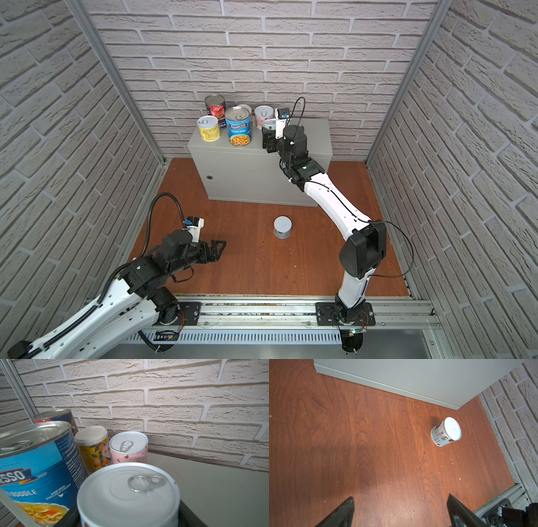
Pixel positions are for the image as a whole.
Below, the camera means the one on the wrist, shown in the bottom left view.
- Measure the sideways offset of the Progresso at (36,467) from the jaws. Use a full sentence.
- Measured sideways from the fingers, the position of the Progresso at (36,467) is 8.8 cm to the left.
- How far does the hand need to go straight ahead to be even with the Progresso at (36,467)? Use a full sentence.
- The approach-axis offset between the TCP and the Progresso at (36,467) is 1.0 cm.
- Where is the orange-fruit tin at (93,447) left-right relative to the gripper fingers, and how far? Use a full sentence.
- The side-to-side move that centers the gripper on the orange-fruit tin at (93,447) is 6.5 cm to the left.
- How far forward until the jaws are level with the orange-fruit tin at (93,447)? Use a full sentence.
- Along where the gripper points, the separation between its tips and the orange-fruit tin at (93,447) is 9.3 cm.
